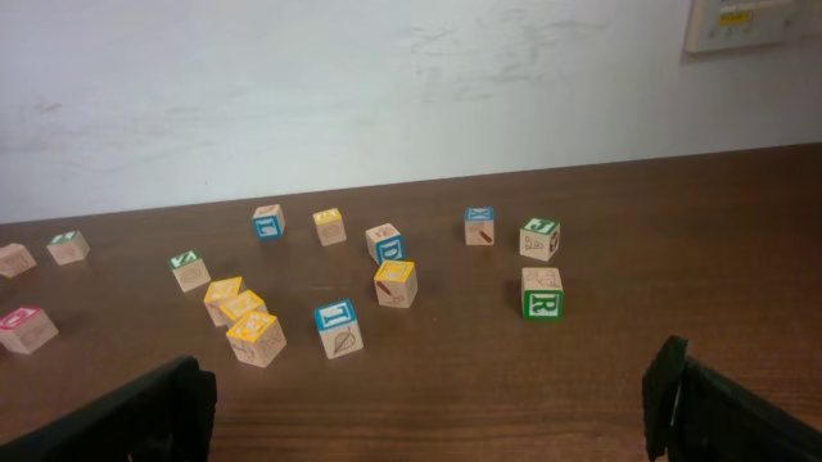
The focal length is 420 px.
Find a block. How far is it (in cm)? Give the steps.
Position in the image: (335, 316)
Edges: (331, 305), (346, 352)
Size in pixels = sqrt((346 - 331)**2 + (352 - 305)**2) = 49 px
Actual size ~ 4.0 cm
Depth = focal length * actual size / size in pixels = 420 * 4.0 / 49 = 34.3 cm
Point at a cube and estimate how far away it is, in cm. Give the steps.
Position in the image: (543, 294)
Edges: (542, 268), (542, 318)
Size in pixels = 318 - 268 = 50 px
Actual size ~ 4.1 cm
Depth = focal length * actual size / size in pixels = 420 * 4.1 / 50 = 34.4 cm
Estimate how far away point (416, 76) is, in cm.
55.6
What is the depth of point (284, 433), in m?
0.280
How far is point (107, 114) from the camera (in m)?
0.595
